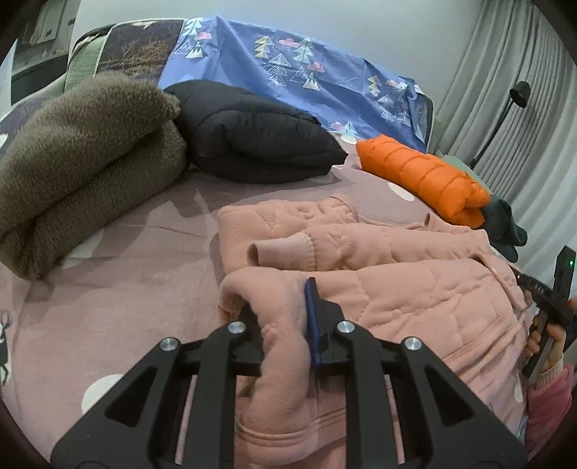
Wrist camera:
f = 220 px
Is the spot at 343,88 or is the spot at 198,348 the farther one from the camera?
the spot at 343,88

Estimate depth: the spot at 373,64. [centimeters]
88.4 centimetres

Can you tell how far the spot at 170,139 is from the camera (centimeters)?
20.8 centimetres

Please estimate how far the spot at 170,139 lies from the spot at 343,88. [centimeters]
99.2 centimetres

